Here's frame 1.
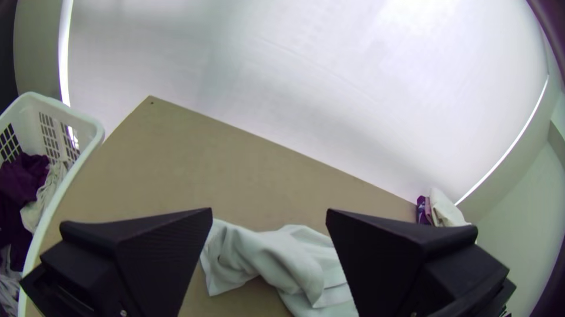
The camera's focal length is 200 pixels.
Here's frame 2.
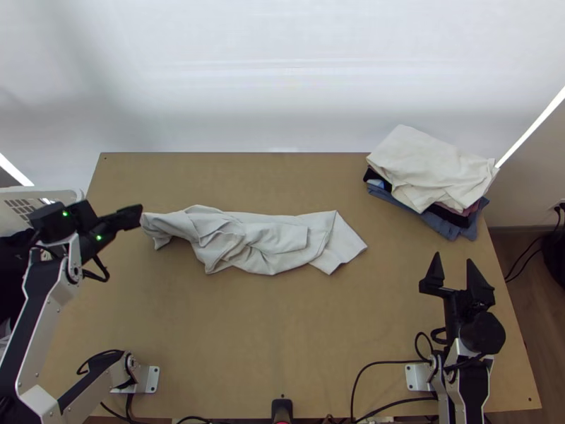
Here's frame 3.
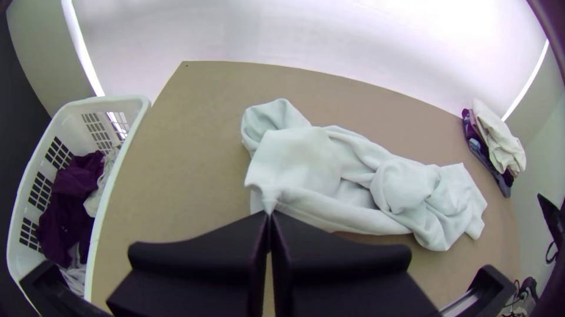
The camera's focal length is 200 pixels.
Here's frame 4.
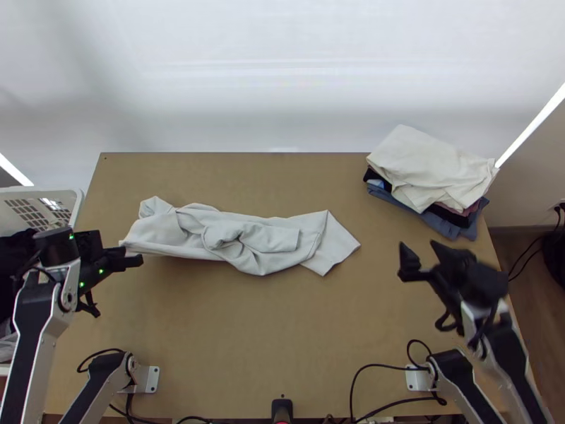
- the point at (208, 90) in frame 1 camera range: 43.8 cm
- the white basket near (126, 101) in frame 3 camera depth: 38.1 cm
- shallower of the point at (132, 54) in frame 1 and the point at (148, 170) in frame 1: The point at (148, 170) in frame 1
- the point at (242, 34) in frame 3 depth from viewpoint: 42.3 cm
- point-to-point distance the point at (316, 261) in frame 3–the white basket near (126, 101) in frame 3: 51.6 cm
